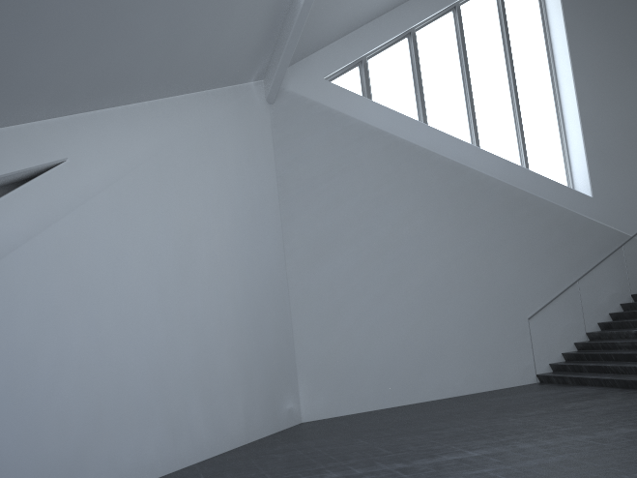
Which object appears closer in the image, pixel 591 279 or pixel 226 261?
pixel 226 261

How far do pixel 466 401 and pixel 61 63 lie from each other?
9333 millimetres

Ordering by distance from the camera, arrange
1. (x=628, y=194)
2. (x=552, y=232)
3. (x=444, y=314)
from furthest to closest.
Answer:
1. (x=628, y=194)
2. (x=552, y=232)
3. (x=444, y=314)

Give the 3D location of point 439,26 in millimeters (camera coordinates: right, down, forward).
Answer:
(2586, -4542, 18120)

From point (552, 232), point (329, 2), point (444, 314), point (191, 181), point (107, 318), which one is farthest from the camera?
point (552, 232)

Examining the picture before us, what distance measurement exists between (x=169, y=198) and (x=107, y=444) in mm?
3398

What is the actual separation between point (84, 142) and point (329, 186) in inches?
250

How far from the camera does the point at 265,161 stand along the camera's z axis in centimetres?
1471

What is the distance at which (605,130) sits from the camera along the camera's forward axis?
19144mm

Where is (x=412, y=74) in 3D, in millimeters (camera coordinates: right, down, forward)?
(1936, -3385, 17541)

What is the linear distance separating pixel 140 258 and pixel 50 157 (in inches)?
70.4

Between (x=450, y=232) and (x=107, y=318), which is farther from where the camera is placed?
(x=450, y=232)

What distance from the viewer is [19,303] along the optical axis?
27.2 feet

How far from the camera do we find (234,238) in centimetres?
1309

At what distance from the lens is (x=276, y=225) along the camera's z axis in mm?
14793

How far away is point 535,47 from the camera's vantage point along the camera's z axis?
63.5ft

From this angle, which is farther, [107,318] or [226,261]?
[226,261]

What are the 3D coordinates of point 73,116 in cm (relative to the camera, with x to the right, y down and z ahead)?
(-283, -142, 992)

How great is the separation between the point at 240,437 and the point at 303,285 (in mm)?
3434

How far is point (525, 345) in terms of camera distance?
17.1 m

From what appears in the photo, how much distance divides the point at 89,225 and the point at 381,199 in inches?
296

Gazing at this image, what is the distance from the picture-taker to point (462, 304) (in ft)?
54.3

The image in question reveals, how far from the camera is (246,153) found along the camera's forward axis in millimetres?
13998
